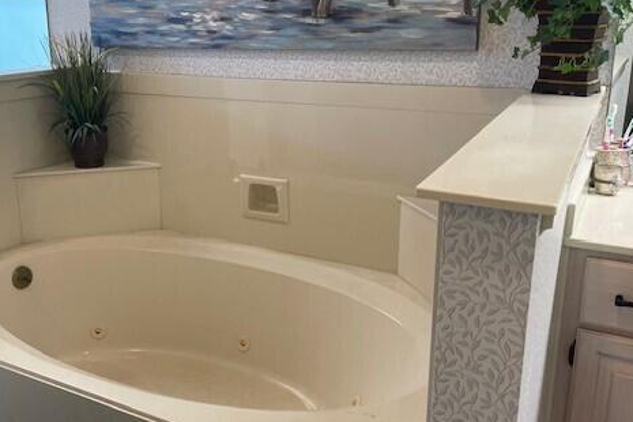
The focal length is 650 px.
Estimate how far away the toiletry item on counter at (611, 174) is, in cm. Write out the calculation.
Edge pixels: (611, 147), (611, 195)
Actual size across the view ≈ 12.0 cm
Size in pixels = 195 - 147 = 48 px
Distance = focal length · actual size / size in pixels = 650 · 12.0 / 48 = 162.5 cm
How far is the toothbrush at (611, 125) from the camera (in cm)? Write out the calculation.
Edge pixels: (612, 103), (609, 147)
Actual size across the view ≈ 11.9 cm
Size in pixels = √((612 - 609)² + (147 - 103)²) = 44 px
Distance = focal length · actual size / size in pixels = 650 · 11.9 / 44 = 175.8 cm
